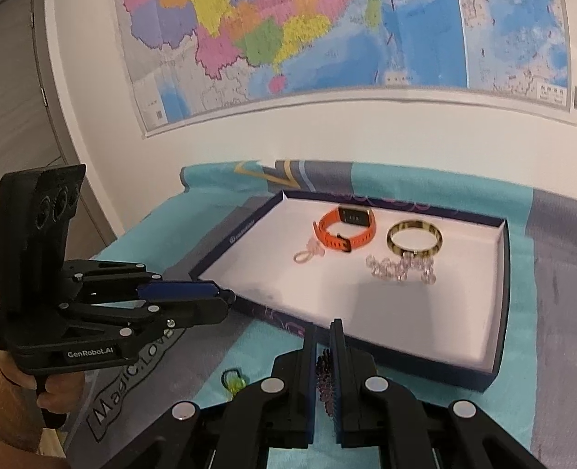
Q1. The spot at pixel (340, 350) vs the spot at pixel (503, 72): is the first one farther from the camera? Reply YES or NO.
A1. NO.

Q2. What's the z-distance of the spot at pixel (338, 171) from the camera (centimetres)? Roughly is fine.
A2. 41

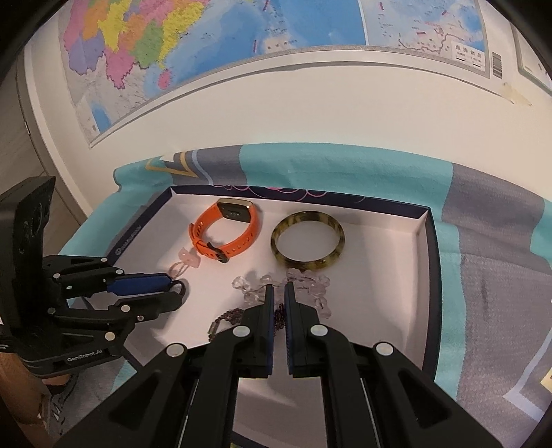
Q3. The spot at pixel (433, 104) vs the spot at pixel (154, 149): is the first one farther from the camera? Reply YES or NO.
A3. NO.

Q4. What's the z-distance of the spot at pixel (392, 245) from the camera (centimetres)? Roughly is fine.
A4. 16

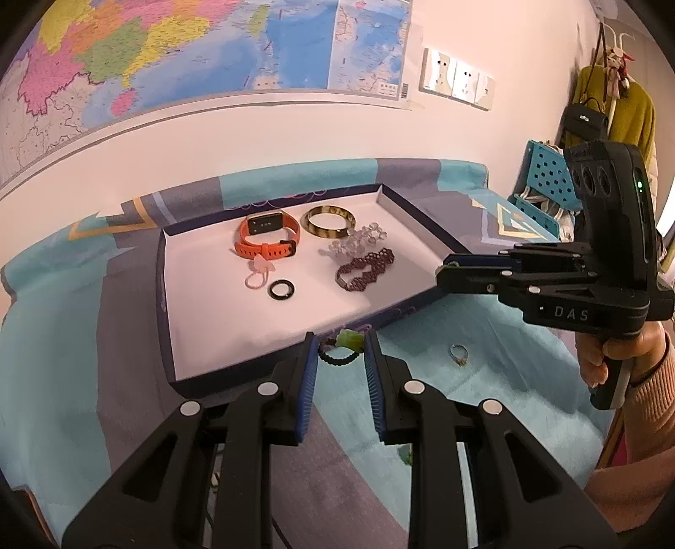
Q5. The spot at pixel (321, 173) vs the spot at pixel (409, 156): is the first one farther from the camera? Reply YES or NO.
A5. NO.

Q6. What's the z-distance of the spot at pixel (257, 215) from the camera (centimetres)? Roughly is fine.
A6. 27

